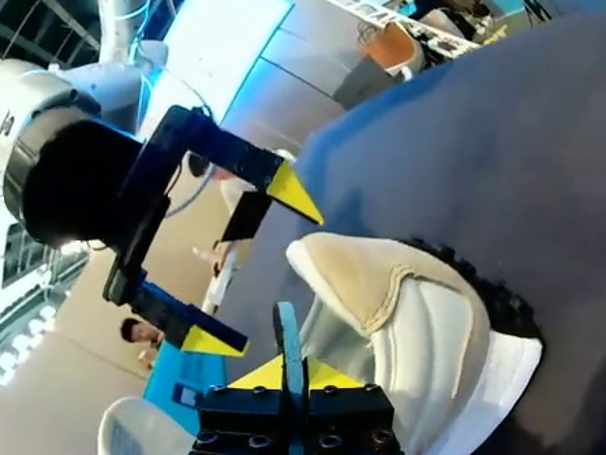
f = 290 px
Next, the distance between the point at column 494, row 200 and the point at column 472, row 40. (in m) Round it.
About 2.41 meters, straight-line.
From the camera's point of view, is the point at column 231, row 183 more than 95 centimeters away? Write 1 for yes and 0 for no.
1
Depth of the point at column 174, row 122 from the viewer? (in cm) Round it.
Depth: 15 centimeters.
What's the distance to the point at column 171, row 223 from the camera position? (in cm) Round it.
Somewhere near 220 centimeters.
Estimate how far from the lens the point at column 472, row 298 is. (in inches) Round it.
Somewhere near 4 inches.
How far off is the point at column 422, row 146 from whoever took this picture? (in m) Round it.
I'd estimate 0.29 meters.
